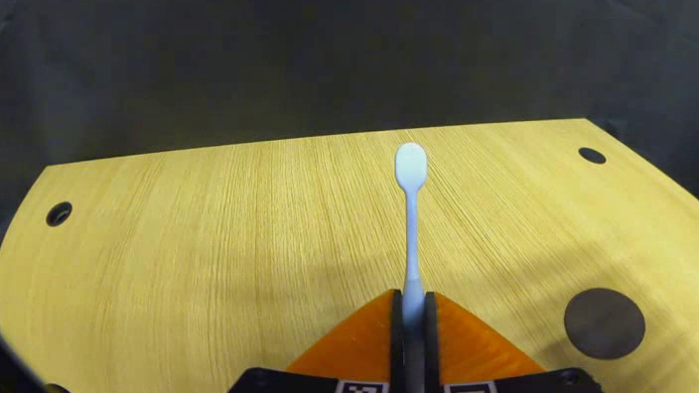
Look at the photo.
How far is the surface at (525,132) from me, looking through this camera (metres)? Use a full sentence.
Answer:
The surface at (525,132) lies at roughly 0.478 metres from the camera.
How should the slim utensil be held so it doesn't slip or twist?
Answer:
Grip it firmly by the handle.
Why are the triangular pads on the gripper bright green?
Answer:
They're orange, not green.
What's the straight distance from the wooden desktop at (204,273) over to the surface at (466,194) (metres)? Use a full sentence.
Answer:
Taking depth into account, the wooden desktop at (204,273) and the surface at (466,194) are 0.303 metres apart.
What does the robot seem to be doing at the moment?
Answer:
Holding a utensil over the table.
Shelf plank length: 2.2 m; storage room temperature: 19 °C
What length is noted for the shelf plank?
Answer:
2.2 m
